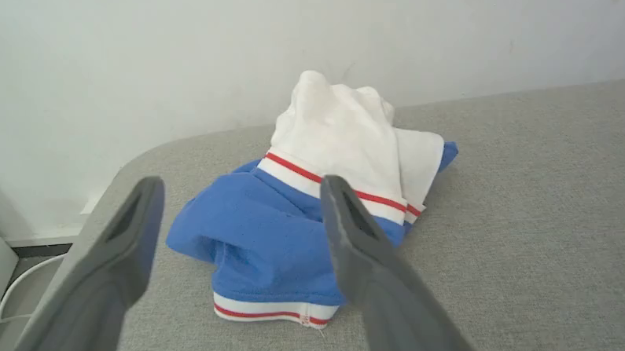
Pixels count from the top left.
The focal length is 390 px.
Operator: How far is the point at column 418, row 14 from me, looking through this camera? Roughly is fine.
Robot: 55 centimeters
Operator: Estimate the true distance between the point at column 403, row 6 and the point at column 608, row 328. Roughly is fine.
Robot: 44 centimeters
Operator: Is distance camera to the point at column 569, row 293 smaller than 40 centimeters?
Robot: yes
